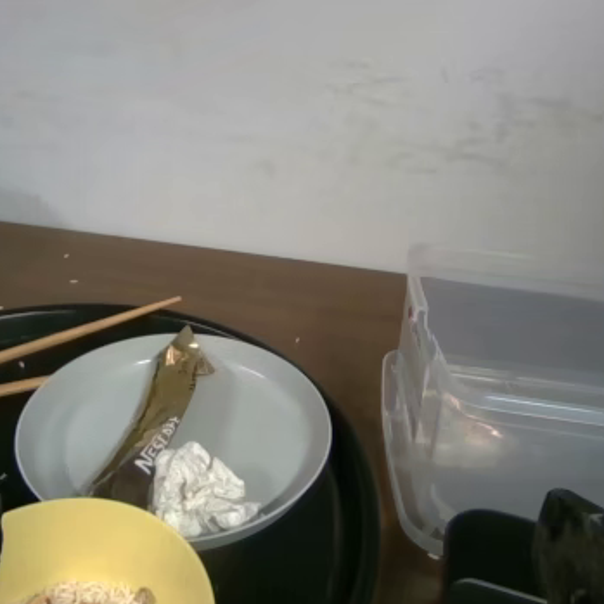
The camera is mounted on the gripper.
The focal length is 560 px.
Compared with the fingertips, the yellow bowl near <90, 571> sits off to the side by 7.8cm to the left.
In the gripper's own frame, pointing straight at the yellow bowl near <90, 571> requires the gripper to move down.
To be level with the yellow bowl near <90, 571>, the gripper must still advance 10.4cm.
